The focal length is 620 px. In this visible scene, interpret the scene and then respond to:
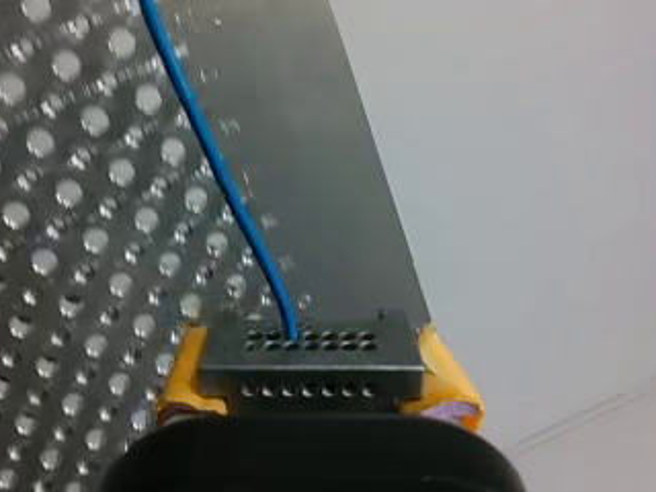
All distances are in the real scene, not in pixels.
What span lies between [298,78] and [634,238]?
0.631 ft

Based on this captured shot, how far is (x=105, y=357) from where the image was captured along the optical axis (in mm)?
243

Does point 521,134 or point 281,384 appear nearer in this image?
point 281,384

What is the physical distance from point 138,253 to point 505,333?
182 mm

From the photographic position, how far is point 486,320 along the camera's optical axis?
11.90 inches

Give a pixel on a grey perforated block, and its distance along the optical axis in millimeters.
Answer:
(314, 363), 112 millimeters

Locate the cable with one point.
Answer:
(218, 167)

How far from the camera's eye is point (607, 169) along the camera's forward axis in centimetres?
29.7

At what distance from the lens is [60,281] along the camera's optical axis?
22.8 cm

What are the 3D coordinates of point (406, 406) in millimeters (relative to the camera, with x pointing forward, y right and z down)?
(113, 14, 29)

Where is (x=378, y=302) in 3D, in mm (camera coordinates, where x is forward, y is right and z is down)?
(266, 22, 24)

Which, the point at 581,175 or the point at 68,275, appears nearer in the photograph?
the point at 68,275

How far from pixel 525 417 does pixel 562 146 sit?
144 mm

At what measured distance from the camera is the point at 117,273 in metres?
0.233

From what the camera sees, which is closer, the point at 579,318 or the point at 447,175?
the point at 447,175

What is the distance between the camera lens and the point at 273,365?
111mm

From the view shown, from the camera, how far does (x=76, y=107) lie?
0.210 meters

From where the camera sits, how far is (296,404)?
114 mm

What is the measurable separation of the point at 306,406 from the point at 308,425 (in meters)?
0.035
